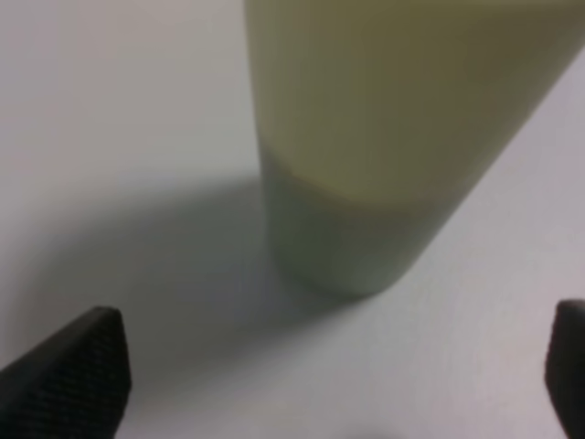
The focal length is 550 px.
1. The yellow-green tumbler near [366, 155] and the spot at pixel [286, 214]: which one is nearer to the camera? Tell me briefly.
Going with the yellow-green tumbler near [366, 155].
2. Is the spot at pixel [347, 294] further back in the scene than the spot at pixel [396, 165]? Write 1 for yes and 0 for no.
1
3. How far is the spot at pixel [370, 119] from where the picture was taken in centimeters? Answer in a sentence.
The camera is 10.8 cm from the spot at pixel [370, 119].
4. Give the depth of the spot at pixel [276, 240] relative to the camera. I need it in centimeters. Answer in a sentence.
It's about 19.5 cm away.
